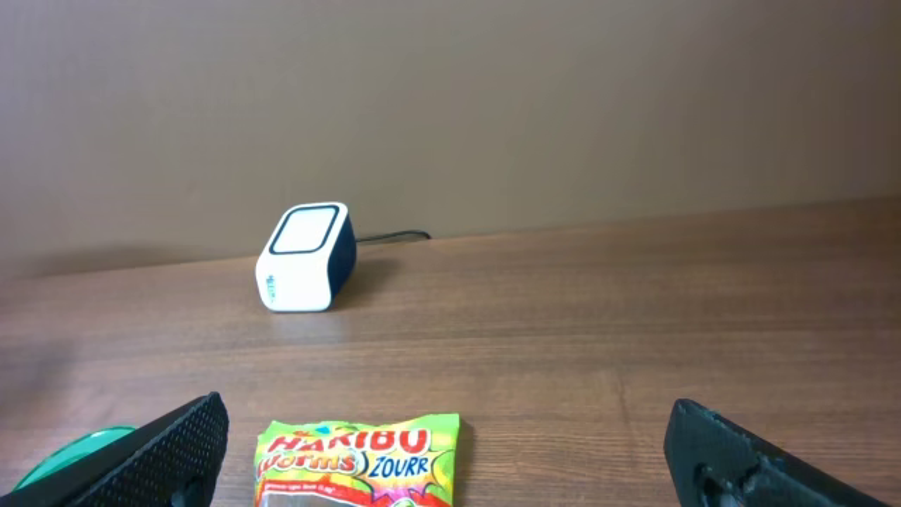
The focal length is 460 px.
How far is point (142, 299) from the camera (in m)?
0.617
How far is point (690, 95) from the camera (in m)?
0.525
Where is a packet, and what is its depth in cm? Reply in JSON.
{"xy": [332, 462], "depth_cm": 27.7}
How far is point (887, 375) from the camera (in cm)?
31.7
